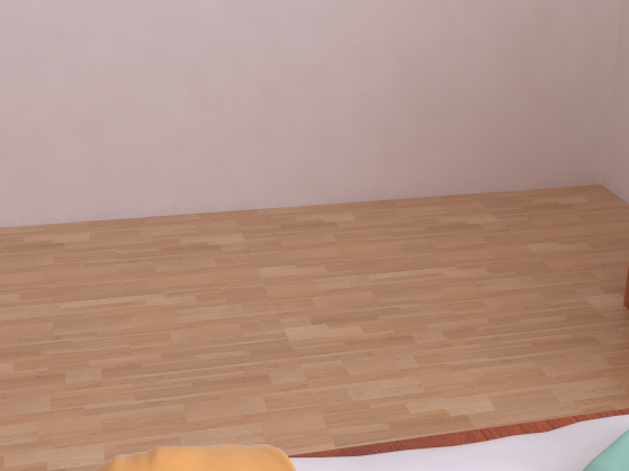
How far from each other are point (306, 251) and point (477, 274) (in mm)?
502

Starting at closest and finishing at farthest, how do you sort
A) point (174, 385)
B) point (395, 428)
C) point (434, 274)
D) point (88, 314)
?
point (395, 428) < point (174, 385) < point (88, 314) < point (434, 274)

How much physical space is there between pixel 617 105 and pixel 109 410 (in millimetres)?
2056

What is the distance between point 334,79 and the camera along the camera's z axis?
10.2ft

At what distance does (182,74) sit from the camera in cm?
300

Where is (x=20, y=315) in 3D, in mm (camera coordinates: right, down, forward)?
(-727, 197, 2523)

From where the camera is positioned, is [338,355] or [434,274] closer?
[338,355]

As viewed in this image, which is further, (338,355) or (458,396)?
(338,355)

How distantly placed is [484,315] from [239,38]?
1.13 meters

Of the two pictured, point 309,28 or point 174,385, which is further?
point 309,28

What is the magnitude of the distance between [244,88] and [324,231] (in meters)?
0.50

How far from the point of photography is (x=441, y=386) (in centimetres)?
222

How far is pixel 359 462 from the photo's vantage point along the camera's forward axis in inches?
56.5

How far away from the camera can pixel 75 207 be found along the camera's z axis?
10.1 ft

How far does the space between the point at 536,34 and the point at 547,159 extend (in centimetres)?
44

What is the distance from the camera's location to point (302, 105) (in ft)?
10.2

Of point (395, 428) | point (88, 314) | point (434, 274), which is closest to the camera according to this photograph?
point (395, 428)

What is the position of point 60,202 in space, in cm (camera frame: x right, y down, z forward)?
(-77, -10, 307)

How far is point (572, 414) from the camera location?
2.11 m

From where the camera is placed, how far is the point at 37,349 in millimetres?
2365

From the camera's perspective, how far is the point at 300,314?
8.32ft

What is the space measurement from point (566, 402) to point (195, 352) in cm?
85

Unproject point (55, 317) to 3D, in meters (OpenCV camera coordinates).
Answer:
(-0.64, 0.20, 2.51)
